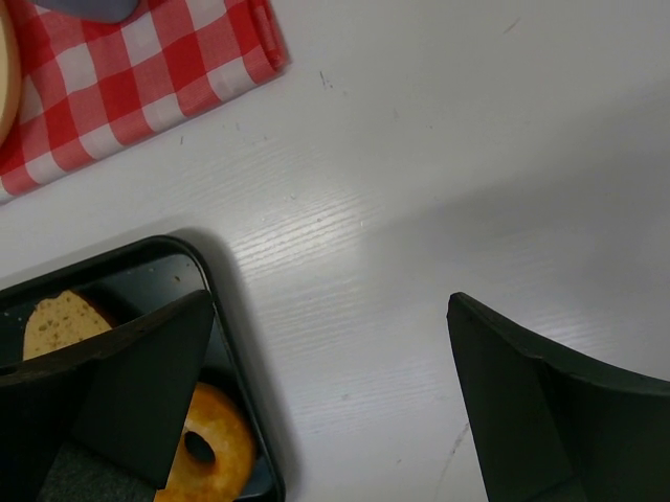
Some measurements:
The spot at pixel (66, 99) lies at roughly 30.8 centimeters from the camera.
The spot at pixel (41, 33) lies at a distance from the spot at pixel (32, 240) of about 16.4 centimeters.
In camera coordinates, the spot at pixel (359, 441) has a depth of 30.9 centimeters.
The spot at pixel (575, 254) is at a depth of 26.0 centimeters.
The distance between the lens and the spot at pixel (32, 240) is 34.5 centimeters.
